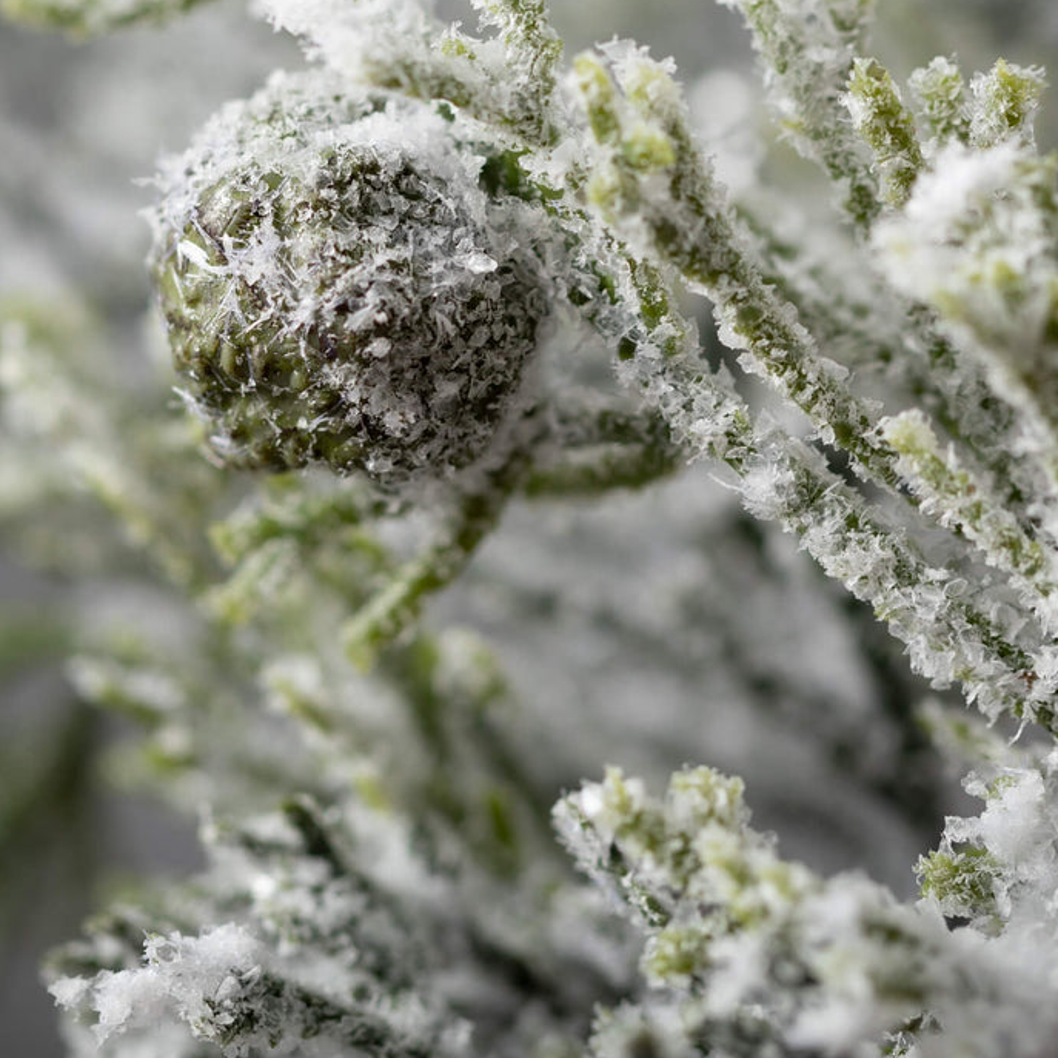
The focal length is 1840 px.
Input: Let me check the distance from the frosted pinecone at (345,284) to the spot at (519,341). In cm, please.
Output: 0.6cm
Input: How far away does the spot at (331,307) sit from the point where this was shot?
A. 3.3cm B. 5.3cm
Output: B
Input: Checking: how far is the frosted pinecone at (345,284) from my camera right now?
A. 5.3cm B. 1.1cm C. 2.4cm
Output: A
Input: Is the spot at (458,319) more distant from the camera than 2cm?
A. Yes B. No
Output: A
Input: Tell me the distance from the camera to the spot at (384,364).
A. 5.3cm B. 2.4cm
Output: A
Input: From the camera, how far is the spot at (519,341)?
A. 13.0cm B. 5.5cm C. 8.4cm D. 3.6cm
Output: B
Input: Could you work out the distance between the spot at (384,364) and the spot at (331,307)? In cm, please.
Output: 0.2cm
